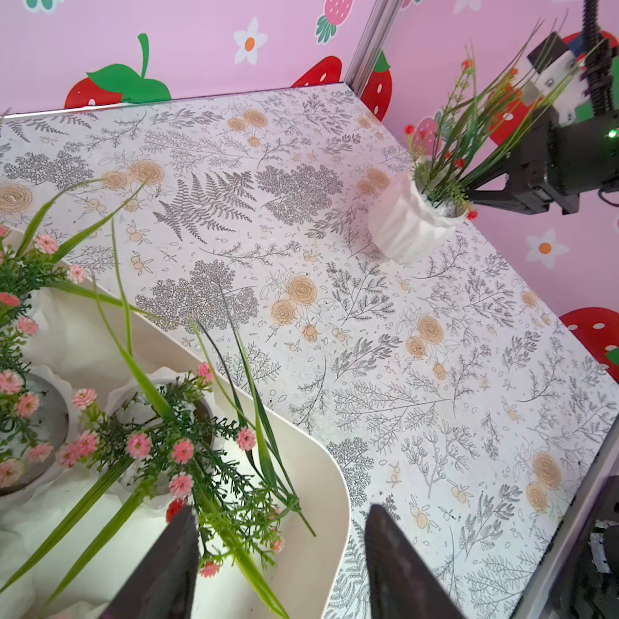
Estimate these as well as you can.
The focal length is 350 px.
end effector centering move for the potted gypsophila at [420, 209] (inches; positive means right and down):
+5.9, -0.7
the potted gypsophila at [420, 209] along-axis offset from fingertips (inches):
13.1
